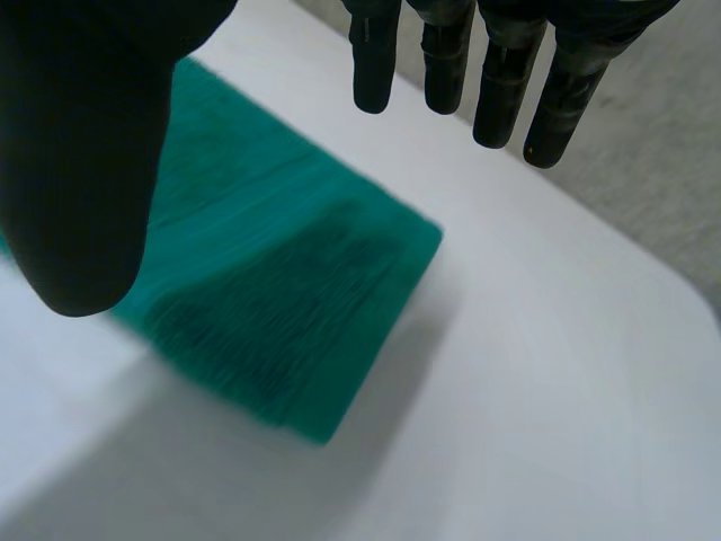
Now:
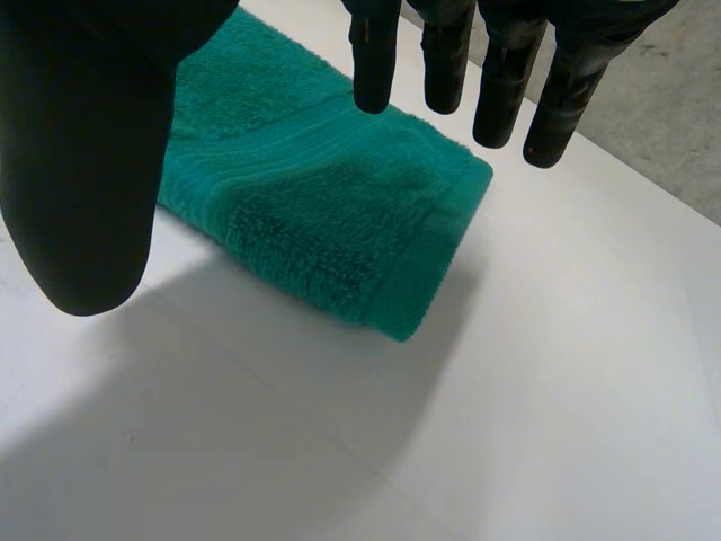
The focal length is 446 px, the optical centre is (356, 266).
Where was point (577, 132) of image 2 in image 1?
[542, 175]
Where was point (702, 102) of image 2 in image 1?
[657, 154]
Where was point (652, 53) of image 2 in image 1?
[613, 105]
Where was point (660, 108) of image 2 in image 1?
[620, 157]
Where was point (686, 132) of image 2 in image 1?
[643, 181]
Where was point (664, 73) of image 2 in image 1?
[622, 125]
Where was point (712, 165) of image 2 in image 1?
[667, 213]
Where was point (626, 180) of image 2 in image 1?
[585, 227]
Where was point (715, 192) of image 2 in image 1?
[670, 239]
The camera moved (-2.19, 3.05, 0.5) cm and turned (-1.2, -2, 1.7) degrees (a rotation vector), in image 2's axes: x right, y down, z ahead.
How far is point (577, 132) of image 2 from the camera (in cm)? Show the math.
Match in image 1: (542, 175)
Lens distortion: small
Corrected for the turn = (542, 175) rotated by (1.2, 2, -1.7) degrees = (558, 158)
Disparity in y = 158 - 132 = 26 px
Pixels from centre = 158 - 266 = -108 px
Depth = (focal length * move down - pixels from centre * move ahead) / disparity = (446 * 3.05 - (-108) * 0.5) / 26 = (1360.3 - (-54)) / 26 = 1414.3 / 26 = 54.4 cm
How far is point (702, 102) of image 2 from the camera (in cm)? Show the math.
Match in image 1: (657, 154)
Lens distortion: small
Corrected for the turn = (657, 154) rotated by (1.2, 2, -1.7) degrees = (678, 132)
Disparity in y = 132 - 102 = 30 px
Pixels from centre = 132 - 266 = -134 px
Depth = (focal length * move down - pixels from centre * move ahead) / disparity = (446 * 3.05 - (-134) * 0.5) / 30 = (1360.3 - (-67)) / 30 = 1427.3 / 30 = 47.6 cm
